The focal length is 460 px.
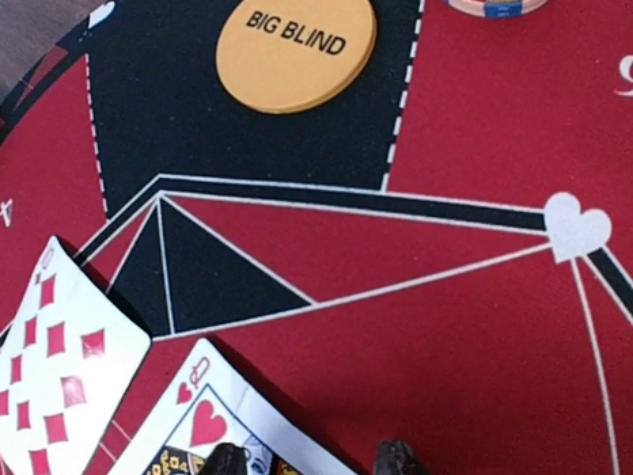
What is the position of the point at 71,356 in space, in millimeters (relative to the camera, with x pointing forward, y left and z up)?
(129, 77, -38)

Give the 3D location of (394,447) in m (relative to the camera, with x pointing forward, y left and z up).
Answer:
(0.089, -0.016, -0.044)

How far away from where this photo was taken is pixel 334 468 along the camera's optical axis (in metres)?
0.099

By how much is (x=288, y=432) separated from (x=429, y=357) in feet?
0.124

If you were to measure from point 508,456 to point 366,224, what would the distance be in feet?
0.207

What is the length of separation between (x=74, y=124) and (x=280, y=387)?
0.123 metres

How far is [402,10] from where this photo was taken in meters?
0.116

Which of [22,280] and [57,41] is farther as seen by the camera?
[57,41]

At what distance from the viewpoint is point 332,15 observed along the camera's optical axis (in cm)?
11.9

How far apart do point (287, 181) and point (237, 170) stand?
16mm

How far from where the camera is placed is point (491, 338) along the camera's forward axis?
94 millimetres

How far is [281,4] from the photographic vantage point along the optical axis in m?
0.126

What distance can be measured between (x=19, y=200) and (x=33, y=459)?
100mm

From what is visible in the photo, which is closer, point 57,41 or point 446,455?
point 446,455

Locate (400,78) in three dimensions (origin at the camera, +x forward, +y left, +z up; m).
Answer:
(0.113, -0.022, 0.041)

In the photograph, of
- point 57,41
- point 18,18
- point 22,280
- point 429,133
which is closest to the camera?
point 429,133

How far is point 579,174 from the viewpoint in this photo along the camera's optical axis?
0.307ft

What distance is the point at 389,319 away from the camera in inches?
4.05

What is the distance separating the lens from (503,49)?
10.4 cm

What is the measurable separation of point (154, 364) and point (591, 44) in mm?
146

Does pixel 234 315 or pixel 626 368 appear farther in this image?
pixel 234 315

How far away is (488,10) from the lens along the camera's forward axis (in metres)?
0.104

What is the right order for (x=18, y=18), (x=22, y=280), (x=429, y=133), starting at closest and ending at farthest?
(x=429, y=133) → (x=22, y=280) → (x=18, y=18)
